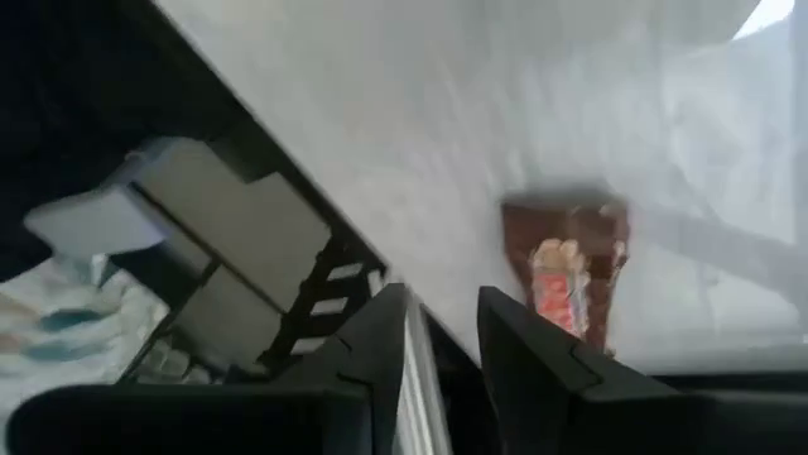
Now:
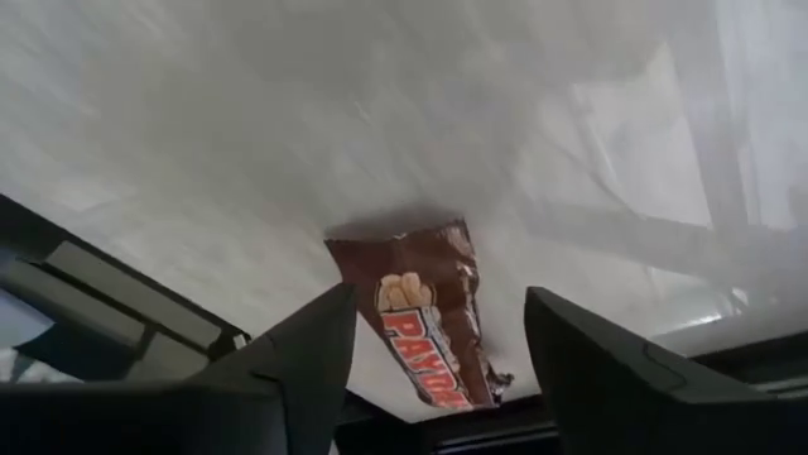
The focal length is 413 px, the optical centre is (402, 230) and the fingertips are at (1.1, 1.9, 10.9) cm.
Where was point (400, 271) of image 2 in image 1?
[563, 237]
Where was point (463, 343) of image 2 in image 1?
[601, 308]
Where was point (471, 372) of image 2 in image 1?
[596, 333]
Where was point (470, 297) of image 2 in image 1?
[615, 271]
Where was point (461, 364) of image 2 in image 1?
[590, 325]
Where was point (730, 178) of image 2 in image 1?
out of view
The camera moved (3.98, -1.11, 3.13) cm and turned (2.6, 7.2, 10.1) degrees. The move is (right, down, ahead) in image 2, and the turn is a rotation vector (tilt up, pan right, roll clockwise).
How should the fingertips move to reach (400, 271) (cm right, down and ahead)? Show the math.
In image 1: (563, 237)
Lens distortion: small
Corrected for the turn = (563, 237) rotated by (-2.6, -7.2, -10.1) degrees = (506, 232)
Disparity in x = 506 - 400 = 106 px
Pixels from centre = 506 - 402 = 104 px
Depth = (focal length × move right - pixels from centre × move ahead) / disparity = (413 × 3.98 - 104 × 3.13) / 106 = (1643.74 - 325.52) / 106 = 1318.22 / 106 = 12.4 cm
Right of the camera = (x - centre x) × depth / focal length = (400 - 402) × 12.4 / 413 = -0.1 cm
Down from the camera = (y - centre y) × depth / focal length = (271 - 230) × 12.4 / 413 = 1.2 cm
Offset = (right, down, depth) - fingertips = (-0.1, 1.2, 12.4) - (1.1, 1.9, 10.9) = (-1.2, -0.7, 1.5) cm
Between the fingers? no
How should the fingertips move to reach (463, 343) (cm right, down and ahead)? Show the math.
In image 1: (601, 308)
Lens distortion: small
Corrected for the turn = (601, 308) rotated by (-2.6, -7.2, -10.1) degrees = (553, 293)
Disparity in x = 553 - 463 = 90 px
Pixels from centre = 553 - 402 = 151 px
Depth = (focal length × move right - pixels from centre × move ahead) / disparity = (413 × 3.98 - 151 × 3.13) / 90 = (1643.74 - 472.63) / 90 = 1171.11 / 90 = 13.0 cm
Right of the camera = (x - centre x) × depth / focal length = (463 - 402) × 13.0 / 413 = 1.9 cm
Down from the camera = (y - centre y) × depth / focal length = (343 - 230) × 13.0 / 413 = 3.6 cm
Offset = (right, down, depth) - fingertips = (1.9, 3.6, 13.0) - (1.1, 1.9, 10.9) = (0.8, 1.7, 2.1) cm
Between the fingers? no
